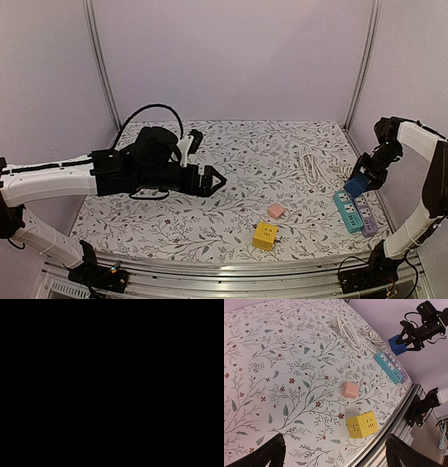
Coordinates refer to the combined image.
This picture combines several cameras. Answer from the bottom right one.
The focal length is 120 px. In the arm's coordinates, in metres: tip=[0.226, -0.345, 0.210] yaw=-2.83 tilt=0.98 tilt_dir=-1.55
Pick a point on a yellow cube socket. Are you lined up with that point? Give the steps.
Yellow cube socket: pixel (363, 424)
Spot straight below the gripper: (301, 439)
Gap right in the picture ≈ 0.139 m
Gap up in the picture ≈ 0.039 m
Picture right, in the arm's axes = (cos(yaw), sin(yaw)) = (cos(-2.83), sin(-2.83)) = (-0.952, -0.307)
Picture up, in the arm's axes = (-sin(yaw), cos(yaw)) = (0.307, -0.952)
Move = gap right × picture right + gap up × picture up = 0.139 × (-0.952, -0.307) + 0.039 × (0.307, -0.952) = (-0.120, -0.080) m
Target = tip + move = (0.226, -0.345) + (-0.120, -0.080) = (0.106, -0.425) m
Distance to move = √((-0.120)² + (-0.080)²) = 0.144 m
Lined up (within 0.02 m)? 0.144 ≥ 0.02, so no
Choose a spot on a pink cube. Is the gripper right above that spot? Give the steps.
Pink cube: pixel (350, 389)
Spot straight below the gripper: (301, 439)
Gap right in the picture ≈ 0.123 m
Gap up in the picture ≈ 0.145 m
Picture right, in the arm's axes = (cos(yaw), sin(yaw)) = (cos(-2.83), sin(-2.83)) = (-0.952, -0.307)
Picture up, in the arm's axes = (-sin(yaw), cos(yaw)) = (0.307, -0.952)
Move = gap right × picture right + gap up × picture up = 0.123 × (-0.952, -0.307) + 0.145 × (0.307, -0.952) = (-0.073, -0.176) m
Target = tip + move = (0.226, -0.345) + (-0.073, -0.176) = (0.153, -0.521) m
Distance to move = √((-0.073)² + (-0.176)²) = 0.191 m
Lined up (within 0.02 m)? 0.191 ≥ 0.02, so no
